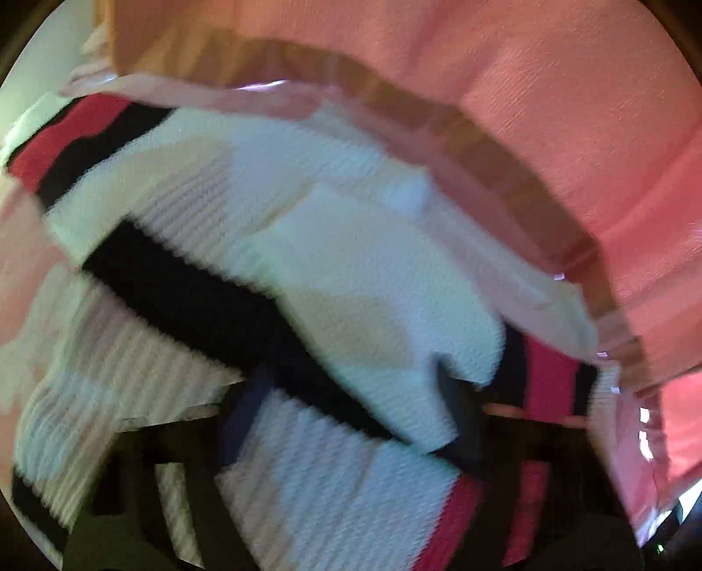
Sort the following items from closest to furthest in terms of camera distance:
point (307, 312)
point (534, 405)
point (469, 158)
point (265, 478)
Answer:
point (265, 478) → point (307, 312) → point (534, 405) → point (469, 158)

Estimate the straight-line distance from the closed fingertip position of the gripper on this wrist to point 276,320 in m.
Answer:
0.046

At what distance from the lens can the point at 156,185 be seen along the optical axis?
14.7 cm

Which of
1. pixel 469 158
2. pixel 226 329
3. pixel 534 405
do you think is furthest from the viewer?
pixel 469 158

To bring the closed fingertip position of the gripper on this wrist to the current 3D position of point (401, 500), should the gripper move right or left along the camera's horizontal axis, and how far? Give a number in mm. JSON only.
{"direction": "right", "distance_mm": 29}

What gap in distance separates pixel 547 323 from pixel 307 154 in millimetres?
295

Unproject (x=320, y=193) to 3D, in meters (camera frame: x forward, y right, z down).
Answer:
(0.192, -0.023, -0.070)

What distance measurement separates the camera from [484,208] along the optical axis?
10.86 inches

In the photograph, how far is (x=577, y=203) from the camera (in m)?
0.203

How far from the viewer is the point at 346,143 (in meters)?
0.238

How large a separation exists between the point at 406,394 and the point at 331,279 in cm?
8.3

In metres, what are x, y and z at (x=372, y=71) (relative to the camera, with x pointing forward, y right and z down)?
(0.181, 0.019, -0.188)

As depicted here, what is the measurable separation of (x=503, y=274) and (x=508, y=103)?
0.166m

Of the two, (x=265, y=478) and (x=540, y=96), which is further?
(x=540, y=96)

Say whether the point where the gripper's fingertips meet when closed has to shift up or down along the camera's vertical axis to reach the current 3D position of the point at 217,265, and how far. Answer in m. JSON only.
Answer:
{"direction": "up", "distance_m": 0.048}

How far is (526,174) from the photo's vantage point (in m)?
0.213

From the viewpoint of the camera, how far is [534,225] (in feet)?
0.844

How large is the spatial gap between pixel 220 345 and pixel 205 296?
0.093 ft

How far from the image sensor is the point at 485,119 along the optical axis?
7.42 inches

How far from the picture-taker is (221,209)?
15.9 cm

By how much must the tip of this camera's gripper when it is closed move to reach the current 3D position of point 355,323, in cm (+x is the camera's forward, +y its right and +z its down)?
(2.9, 0.2, -1.4)

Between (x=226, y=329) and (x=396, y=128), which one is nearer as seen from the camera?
(x=226, y=329)

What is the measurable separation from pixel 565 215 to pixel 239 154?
0.327 meters

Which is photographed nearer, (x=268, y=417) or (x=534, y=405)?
(x=268, y=417)

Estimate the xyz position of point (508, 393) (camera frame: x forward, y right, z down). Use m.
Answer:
(0.182, 0.127, 0.085)

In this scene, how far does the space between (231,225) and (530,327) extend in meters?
0.274

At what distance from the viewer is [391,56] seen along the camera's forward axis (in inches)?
6.43
